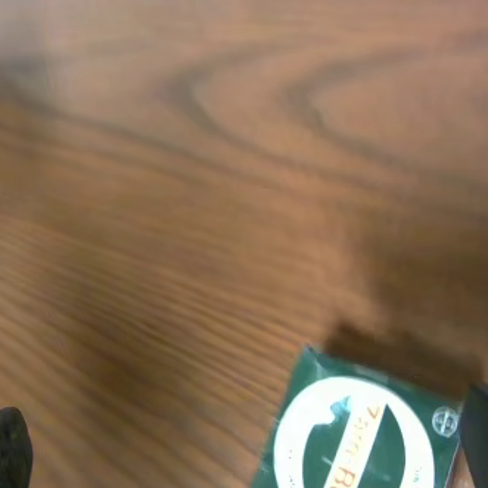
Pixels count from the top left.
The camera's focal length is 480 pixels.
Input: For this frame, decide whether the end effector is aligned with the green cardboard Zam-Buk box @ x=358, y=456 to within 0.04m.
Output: no
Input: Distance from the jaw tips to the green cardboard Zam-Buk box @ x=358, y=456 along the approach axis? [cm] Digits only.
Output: 5
